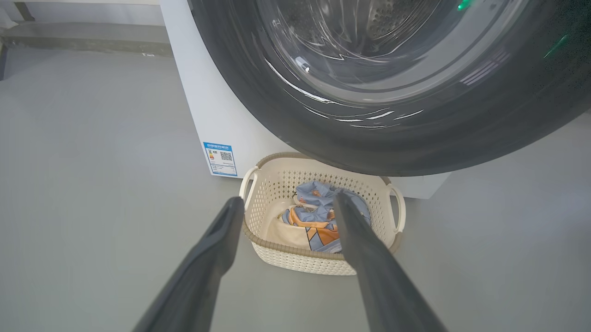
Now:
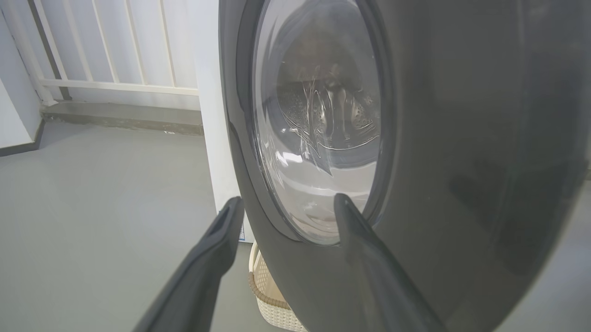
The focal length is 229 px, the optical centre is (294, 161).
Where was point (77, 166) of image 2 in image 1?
[49, 97]
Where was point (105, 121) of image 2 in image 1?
[74, 43]
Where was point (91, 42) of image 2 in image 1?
out of view
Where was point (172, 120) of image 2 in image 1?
[150, 40]
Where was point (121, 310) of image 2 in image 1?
[107, 248]
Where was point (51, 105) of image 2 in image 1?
[11, 27]
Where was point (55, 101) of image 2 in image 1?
[14, 23]
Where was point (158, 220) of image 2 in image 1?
[141, 154]
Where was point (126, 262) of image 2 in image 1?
[109, 199]
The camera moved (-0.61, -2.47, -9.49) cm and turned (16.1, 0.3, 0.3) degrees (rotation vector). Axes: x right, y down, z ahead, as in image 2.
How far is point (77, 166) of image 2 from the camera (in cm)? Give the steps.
Same point in image 1: (49, 97)
Lens distortion: too large to triangulate
Estimated depth ≈ 91.6 cm
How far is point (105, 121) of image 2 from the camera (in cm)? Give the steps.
Same point in image 1: (74, 43)
Lens distortion: too large to triangulate
Estimated depth ≈ 117.1 cm
